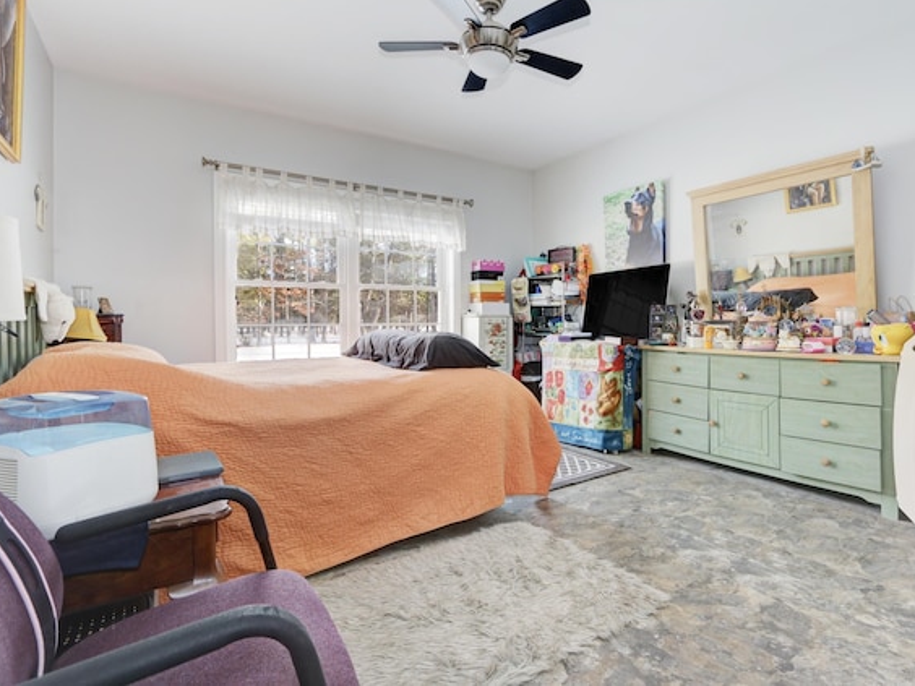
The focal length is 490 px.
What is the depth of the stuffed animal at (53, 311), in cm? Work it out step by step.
Edges: (41, 280), (52, 344)
Actual size: about 30.2 cm
Apparent size = sqrt((52 - 41)^2 + (344 - 280)^2) = 65 px
Distance = focal length * actual size / apparent size = 490 * 30.2 / 65 = 227.7 cm
